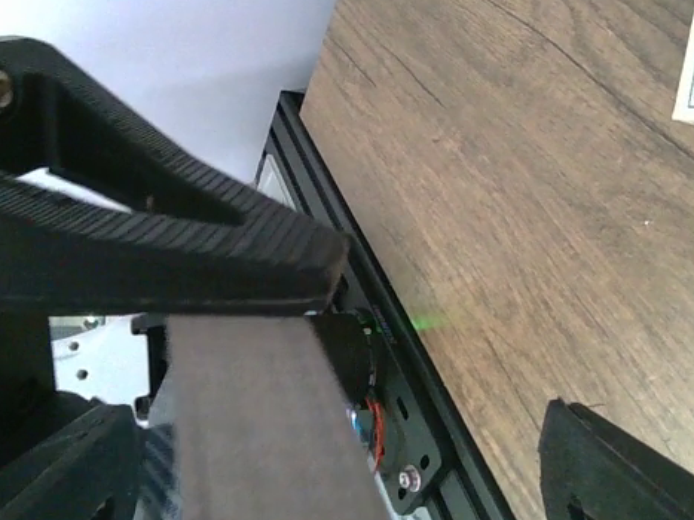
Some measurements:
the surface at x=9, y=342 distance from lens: 4.9 in.
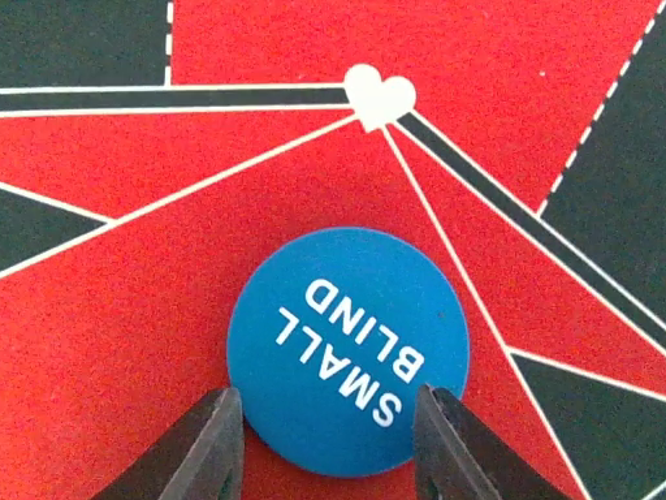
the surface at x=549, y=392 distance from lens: 4.4 in.
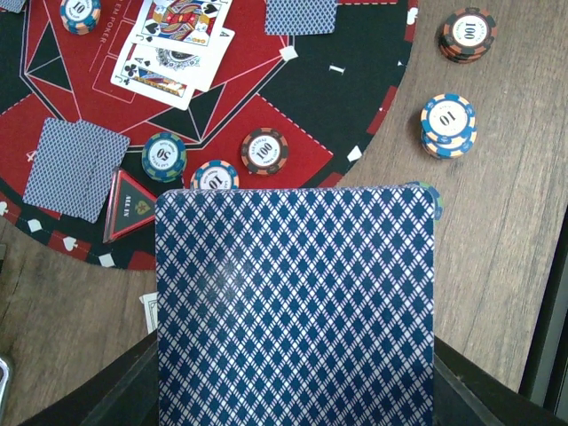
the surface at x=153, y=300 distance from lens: 11.3 in.
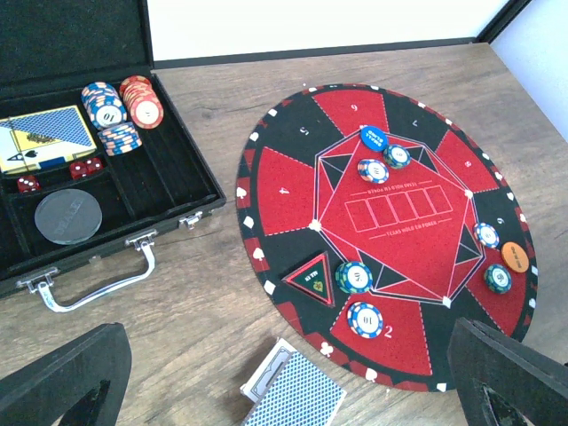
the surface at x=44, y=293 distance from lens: 12.6 in.
